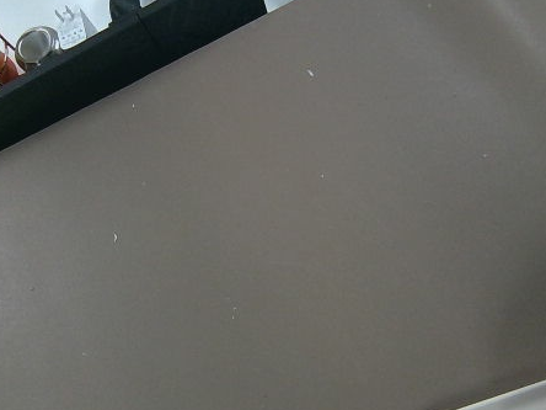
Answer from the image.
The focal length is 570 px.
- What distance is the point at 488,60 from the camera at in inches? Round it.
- 18 inches
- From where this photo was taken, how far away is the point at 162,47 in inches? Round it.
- 20 inches
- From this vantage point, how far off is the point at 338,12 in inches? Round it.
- 20 inches
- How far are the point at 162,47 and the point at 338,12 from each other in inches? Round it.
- 6 inches
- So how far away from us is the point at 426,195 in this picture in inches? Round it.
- 17 inches
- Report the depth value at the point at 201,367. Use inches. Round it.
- 17 inches
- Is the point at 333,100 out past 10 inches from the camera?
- yes
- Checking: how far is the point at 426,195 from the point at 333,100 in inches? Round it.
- 4 inches
